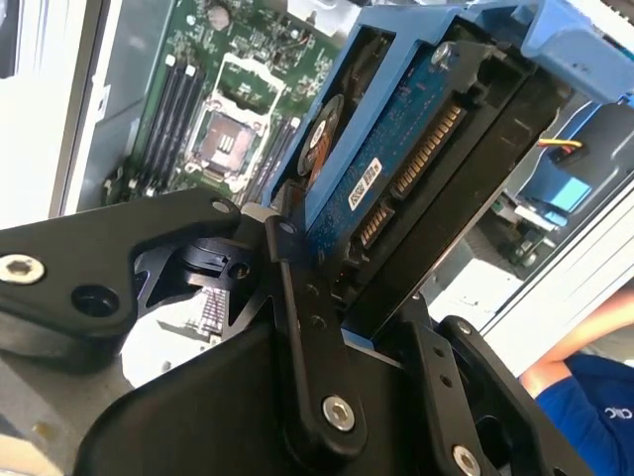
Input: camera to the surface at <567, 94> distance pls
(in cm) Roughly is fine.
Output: ~8 cm
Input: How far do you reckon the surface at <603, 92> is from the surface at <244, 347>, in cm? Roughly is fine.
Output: ~9 cm
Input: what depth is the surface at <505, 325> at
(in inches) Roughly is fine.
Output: ~16 in
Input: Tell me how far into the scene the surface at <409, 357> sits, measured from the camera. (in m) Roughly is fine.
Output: ~0.10 m
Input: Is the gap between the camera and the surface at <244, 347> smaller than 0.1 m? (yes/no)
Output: yes
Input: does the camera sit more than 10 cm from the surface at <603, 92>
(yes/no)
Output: no
